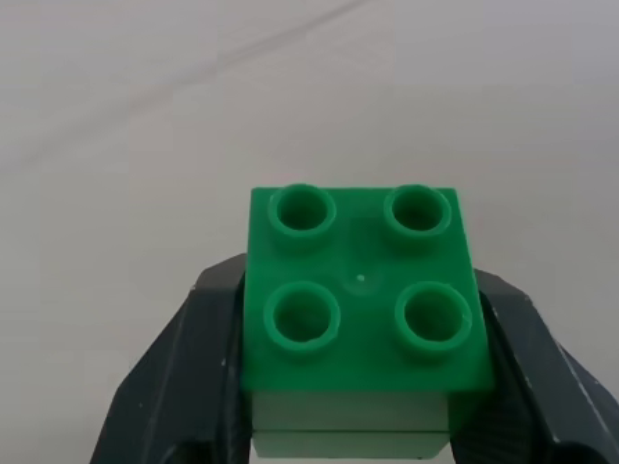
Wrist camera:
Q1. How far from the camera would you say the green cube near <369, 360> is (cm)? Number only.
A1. 6.9

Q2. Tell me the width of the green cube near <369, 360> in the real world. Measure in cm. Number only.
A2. 3.1

